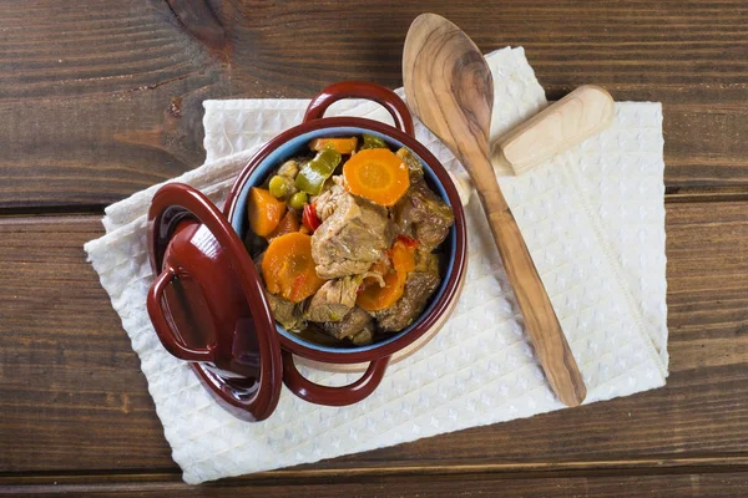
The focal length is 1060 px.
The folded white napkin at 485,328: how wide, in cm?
approx. 17.9 cm
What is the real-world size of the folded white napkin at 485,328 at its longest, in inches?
approx. 11.2 in
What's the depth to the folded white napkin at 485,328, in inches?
approx. 22.2 in
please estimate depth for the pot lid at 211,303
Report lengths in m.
approx. 0.469 m
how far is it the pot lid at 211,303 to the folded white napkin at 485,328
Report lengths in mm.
approx. 162 mm
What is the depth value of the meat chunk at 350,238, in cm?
approx. 45.9 cm
